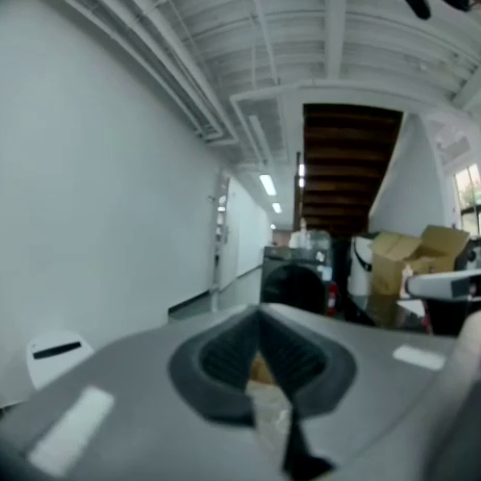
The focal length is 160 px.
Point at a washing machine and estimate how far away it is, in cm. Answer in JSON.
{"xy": [285, 278], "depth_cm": 137.5}
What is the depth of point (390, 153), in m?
1.602
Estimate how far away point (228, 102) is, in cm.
163.8
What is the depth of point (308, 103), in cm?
137.7
